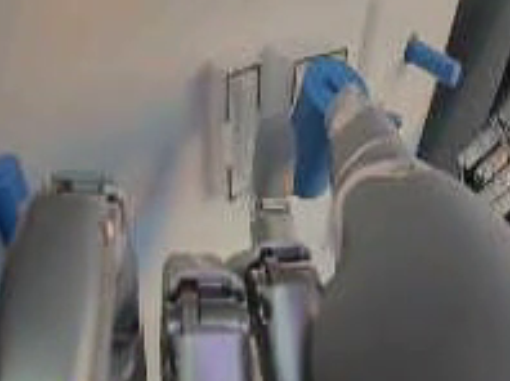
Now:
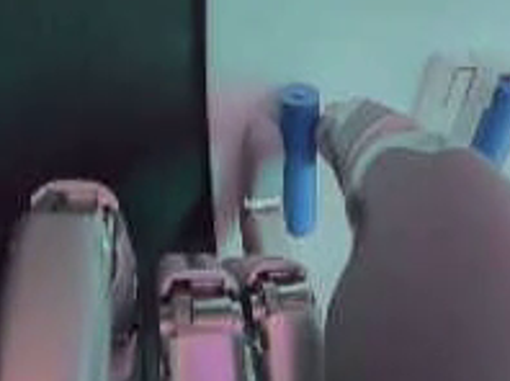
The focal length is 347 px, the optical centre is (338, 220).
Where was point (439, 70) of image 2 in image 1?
[217, 84]
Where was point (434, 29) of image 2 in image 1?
[192, 44]
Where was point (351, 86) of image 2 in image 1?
[97, 144]
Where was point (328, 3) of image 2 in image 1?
[35, 74]
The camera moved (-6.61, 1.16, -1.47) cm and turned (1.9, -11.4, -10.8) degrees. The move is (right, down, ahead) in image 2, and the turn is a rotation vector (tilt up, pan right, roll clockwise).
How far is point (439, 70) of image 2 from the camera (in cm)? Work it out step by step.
Match in image 1: (217, 84)
Lens distortion: too large to triangulate
Depth by eye ≈ 16.7 cm
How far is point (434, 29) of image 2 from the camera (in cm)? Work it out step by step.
Match in image 1: (192, 44)
Lens distortion: too large to triangulate
Depth by eye ≈ 15.0 cm
